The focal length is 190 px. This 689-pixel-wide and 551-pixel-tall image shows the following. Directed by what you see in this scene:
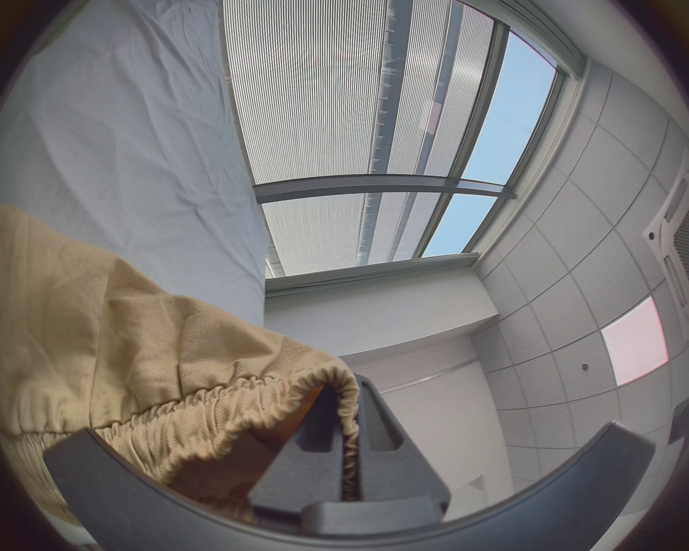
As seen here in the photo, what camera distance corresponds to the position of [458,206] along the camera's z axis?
5.781ft

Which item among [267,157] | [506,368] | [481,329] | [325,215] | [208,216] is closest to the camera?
[208,216]

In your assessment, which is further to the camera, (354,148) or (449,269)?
(449,269)

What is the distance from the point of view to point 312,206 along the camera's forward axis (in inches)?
55.69

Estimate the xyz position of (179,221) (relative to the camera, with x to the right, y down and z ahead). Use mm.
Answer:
(-438, -144, 399)

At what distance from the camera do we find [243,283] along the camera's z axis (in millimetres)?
850

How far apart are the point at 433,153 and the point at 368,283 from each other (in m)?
1.454

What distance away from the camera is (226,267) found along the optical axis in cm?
67.5

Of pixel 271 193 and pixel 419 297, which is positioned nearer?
pixel 271 193

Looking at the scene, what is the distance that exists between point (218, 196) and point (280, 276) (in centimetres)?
139.7

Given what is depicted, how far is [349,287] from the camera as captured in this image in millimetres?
2122

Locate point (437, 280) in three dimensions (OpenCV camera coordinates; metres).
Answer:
(1.187, 0.064, 2.281)

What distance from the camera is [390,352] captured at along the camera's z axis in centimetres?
204.9

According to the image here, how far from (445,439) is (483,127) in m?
3.490

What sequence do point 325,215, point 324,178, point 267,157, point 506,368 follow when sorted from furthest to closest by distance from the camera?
1. point 506,368
2. point 325,215
3. point 324,178
4. point 267,157

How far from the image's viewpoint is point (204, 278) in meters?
0.515

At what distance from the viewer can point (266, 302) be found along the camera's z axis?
193.0 cm

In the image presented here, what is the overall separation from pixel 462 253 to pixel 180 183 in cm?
282.0

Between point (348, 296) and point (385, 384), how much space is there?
49.32 inches

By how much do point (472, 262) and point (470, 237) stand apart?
38.7 cm

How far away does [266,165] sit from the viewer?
115.5 centimetres

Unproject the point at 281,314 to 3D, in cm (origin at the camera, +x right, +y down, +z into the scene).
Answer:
(-64.9, 40.4, 189.7)

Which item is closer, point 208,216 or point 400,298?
point 208,216
